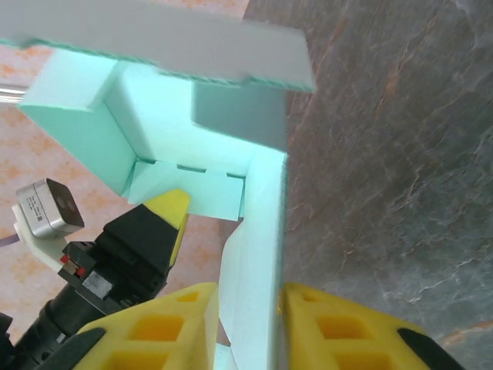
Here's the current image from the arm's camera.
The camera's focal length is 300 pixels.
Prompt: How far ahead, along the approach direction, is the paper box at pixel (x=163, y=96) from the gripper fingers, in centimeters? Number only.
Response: 10.5

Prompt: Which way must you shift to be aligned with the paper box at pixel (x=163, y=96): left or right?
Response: left

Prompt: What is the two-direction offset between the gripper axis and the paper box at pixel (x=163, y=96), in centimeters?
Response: 4.9 left and 4.2 up

